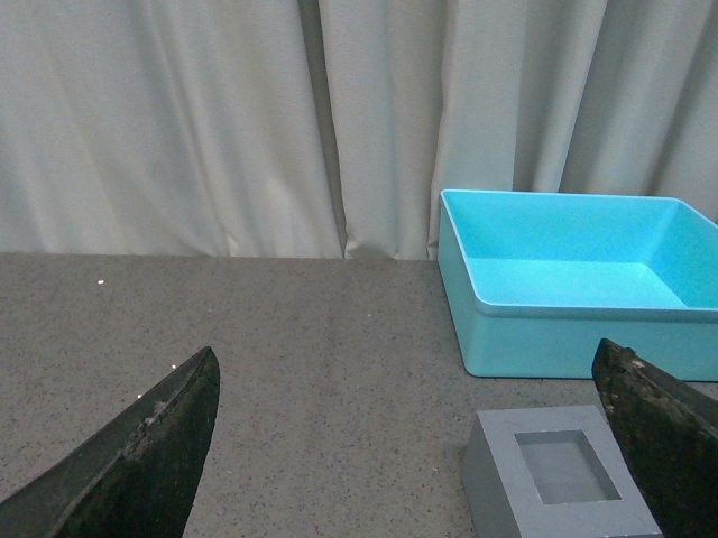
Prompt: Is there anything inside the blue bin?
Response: No, it looks empty

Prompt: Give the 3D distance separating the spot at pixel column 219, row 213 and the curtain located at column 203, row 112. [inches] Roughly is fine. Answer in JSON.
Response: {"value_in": 5}

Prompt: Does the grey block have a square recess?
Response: Yes, in its top

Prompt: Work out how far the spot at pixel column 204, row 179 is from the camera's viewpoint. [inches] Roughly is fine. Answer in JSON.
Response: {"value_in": 23}

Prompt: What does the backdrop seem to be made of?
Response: Fabric

